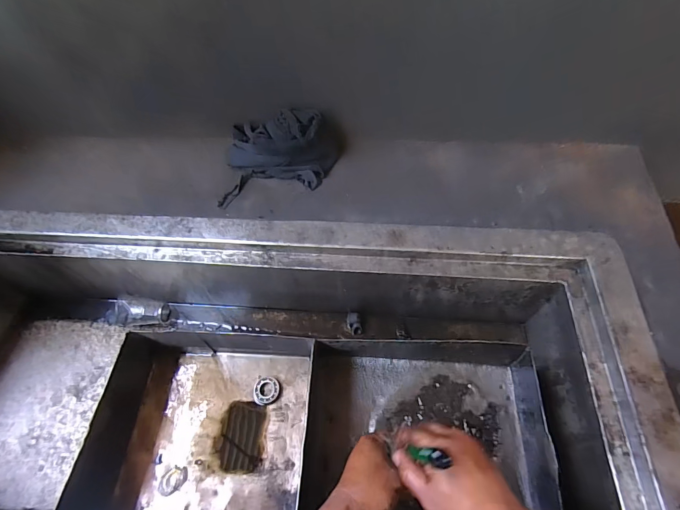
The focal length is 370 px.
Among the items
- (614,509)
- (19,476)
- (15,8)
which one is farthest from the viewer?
(19,476)

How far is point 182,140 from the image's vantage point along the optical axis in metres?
0.700

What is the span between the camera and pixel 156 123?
26.71 inches

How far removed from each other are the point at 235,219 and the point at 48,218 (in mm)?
339

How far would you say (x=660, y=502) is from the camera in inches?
15.92

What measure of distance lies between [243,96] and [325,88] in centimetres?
14.7

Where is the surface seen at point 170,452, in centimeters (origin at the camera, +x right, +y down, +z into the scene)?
(-29.0, 33.7, 62.6)

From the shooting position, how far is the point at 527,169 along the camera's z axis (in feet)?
2.118

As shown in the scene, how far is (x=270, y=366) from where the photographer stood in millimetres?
691

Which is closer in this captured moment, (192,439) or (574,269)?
(574,269)

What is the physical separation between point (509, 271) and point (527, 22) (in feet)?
1.309

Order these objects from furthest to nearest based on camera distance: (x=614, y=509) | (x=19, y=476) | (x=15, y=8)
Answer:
(x=19, y=476) > (x=15, y=8) > (x=614, y=509)

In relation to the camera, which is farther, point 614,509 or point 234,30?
point 234,30

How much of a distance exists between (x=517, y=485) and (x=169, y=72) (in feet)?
2.816

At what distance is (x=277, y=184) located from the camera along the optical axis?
652 mm

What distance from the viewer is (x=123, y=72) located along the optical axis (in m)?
0.614

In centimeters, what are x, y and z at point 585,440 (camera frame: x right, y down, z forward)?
(33.5, 25.3, 50.0)

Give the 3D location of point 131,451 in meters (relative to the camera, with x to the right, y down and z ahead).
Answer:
(-0.351, 0.330, 0.616)

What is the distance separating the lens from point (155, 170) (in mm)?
691

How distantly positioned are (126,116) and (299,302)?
1.563ft

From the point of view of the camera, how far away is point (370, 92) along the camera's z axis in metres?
0.676

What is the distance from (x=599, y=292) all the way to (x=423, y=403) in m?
0.327

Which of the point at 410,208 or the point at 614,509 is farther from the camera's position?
the point at 410,208
